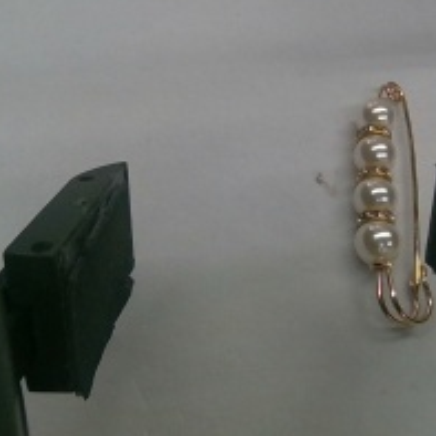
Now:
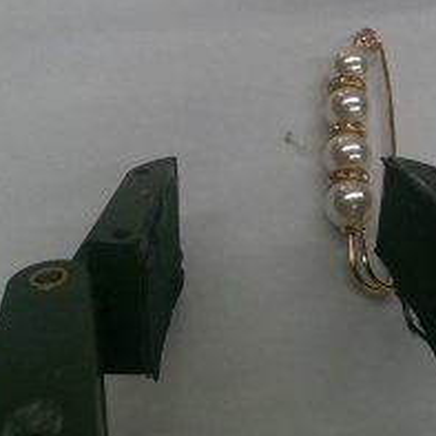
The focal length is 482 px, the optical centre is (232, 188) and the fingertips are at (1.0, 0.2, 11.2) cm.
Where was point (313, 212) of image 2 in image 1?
[342, 248]
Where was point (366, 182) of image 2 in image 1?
[392, 223]
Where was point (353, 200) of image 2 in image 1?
[381, 239]
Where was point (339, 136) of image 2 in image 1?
[368, 179]
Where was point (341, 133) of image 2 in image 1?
[370, 177]
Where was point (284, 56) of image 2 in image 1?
[315, 103]
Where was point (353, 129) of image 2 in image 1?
[380, 174]
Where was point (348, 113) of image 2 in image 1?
[376, 159]
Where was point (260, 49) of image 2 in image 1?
[292, 95]
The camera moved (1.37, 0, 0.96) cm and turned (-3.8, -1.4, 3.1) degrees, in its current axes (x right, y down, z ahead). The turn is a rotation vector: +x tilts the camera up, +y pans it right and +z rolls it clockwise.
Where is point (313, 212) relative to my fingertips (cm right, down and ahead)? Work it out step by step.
Same point in image 1: (342, 248)
Lens distortion: small
Corrected for the turn = (342, 248) rotated by (3.8, 1.4, -3.1) degrees = (356, 210)
Disparity in x = 356 − 313 = 43 px
Pixels from centre = 356 − 232 = 124 px
Depth = (focal length × move right − pixels from centre × move ahead) / disparity = (482 × 1.37 − 124 × 0.96) / 43 = (660.34 − 119.04) / 43 = 541.3 / 43 = 12.6 cm
Right of the camera = (x − centre x) × depth / focal length = (313 − 232) × 12.6 / 482 = 2.1 cm
Down from the camera = (y − centre y) × depth / focal length = (212 − 188) × 12.6 / 482 = 0.6 cm
Offset = (right, down, depth) − fingertips = (2.1, 0.6, 12.6) − (1.0, 0.2, 11.2) = (1.1, 0.4, 1.4) cm
Would the fingertips close on that exact spot? maybe
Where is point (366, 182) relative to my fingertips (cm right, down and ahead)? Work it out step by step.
Same point in image 1: (392, 223)
Lens distortion: small
Corrected for the turn = (392, 223) rotated by (3.8, 1.4, -3.1) degrees = (406, 182)
Disparity in x = 406 − 366 = 40 px
Pixels from centre = 406 − 232 = 174 px
Depth = (focal length × move right − pixels from centre × move ahead) / disparity = (482 × 1.37 − 174 × 0.96) / 40 = (660.34 − 167.04) / 40 = 493.3 / 40 = 12.3 cm
Right of the camera = (x − centre x) × depth / focal length = (366 − 232) × 12.3 / 482 = 3.4 cm
Down from the camera = (y − centre y) × depth / focal length = (182 − 188) × 12.3 / 482 = -0.2 cm
Offset = (right, down, depth) − fingertips = (3.4, -0.2, 12.3) − (1.0, 0.2, 11.2) = (2.4, -0.4, 1.1) cm
Would the fingertips close on that exact spot? maybe
